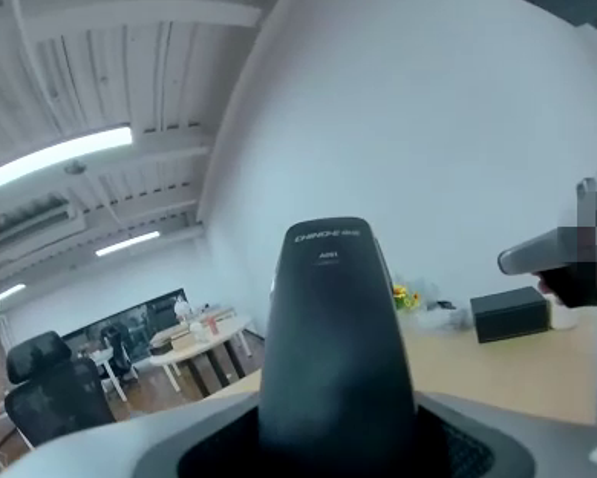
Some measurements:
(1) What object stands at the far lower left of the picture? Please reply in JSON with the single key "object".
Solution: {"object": "office chair"}
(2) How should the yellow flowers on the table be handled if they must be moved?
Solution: They should be held gently from below, without squeezing the blossoms.
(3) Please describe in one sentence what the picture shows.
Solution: The picture shows a wide-angle view of an office-like room with a dark device in the foreground, tables, a black mesh chair, some flowers, a black box and long ceiling lights.
(4) Which one is closer to the lens, the point near 336,388 or pixel 467,108, in this image?
Solution: the point near 336,388
(5) pixel 421,103 further than 130 centimetres from cam
(yes/no)
Solution: no
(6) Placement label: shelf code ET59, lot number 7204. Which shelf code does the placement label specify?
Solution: The label specifies shelf code ET59.
(7) how far away is pixel 374,178 from the camera in this shot
Roughly is fine.
Solution: 104 centimetres
